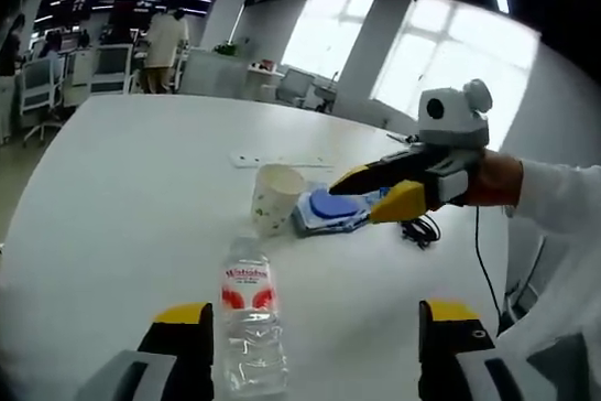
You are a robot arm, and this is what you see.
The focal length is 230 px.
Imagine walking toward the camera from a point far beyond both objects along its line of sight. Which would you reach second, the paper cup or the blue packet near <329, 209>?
The paper cup.
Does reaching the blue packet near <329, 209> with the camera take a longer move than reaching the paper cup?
Yes.
